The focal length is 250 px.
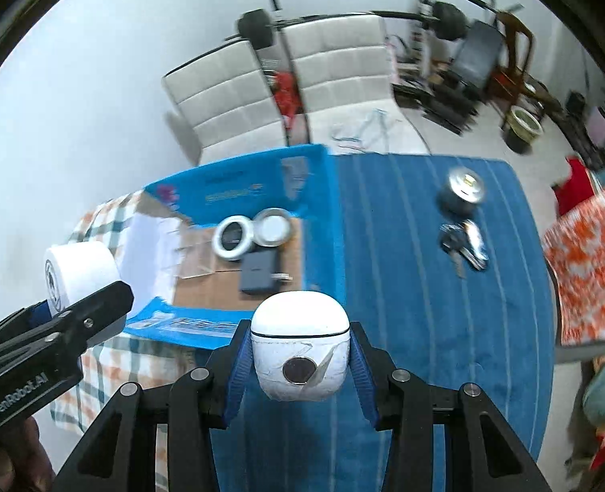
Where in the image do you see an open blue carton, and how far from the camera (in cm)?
(237,183), 35.7 cm

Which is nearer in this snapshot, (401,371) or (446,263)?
(401,371)

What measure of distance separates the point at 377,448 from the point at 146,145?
4.006ft

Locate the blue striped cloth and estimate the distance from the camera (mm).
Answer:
(422, 272), 320 mm

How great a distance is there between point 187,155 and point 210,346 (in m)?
1.210

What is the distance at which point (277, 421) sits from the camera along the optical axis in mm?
277

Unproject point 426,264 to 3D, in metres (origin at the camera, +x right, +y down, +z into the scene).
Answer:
(0.177, 0.024, 0.323)

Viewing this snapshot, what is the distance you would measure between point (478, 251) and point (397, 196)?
15.6 cm

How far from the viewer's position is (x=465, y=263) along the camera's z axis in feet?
1.017

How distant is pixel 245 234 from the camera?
0.369m

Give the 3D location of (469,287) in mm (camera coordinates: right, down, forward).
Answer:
(241, 55, 296)

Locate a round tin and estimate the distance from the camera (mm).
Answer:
(274, 228), 362 mm

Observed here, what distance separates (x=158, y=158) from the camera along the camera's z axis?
94.7 centimetres

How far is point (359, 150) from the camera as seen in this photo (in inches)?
31.55

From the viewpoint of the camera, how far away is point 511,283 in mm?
279

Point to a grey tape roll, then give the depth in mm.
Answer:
(462, 192), 307 mm

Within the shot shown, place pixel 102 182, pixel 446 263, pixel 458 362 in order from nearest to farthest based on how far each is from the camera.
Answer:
pixel 458 362, pixel 446 263, pixel 102 182

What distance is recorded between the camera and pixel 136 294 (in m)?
0.335

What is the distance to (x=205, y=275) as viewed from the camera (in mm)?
389

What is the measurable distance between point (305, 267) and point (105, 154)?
2.833ft

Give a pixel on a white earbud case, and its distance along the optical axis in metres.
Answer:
(300, 346), 0.095 metres

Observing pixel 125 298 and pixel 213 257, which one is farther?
pixel 213 257
